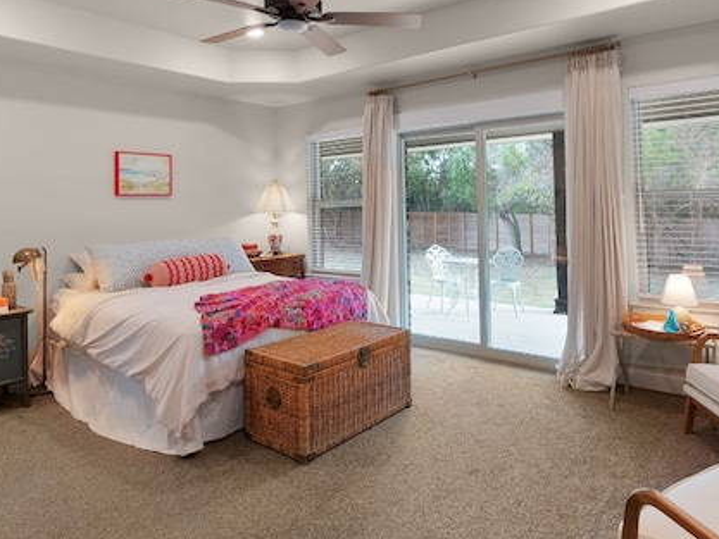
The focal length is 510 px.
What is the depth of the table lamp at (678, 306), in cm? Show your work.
Edge pixels: (676, 272), (682, 331)
Physical span ≈ 37.7 cm
Span in pixels = √((682 − 676)² + (331 − 272)²) = 59 px
Distance = focal length × physical span / span in pixels = 510 × 37.7 / 59 = 325.9 cm
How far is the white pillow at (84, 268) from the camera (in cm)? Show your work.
Edge pixels: (77, 251), (96, 289)
Physical span ≈ 33.6 cm
Span in pixels = √((96 − 77)² + (289 − 251)²) = 42 px
Distance = focal length × physical span / span in pixels = 510 × 33.6 / 42 = 408.0 cm
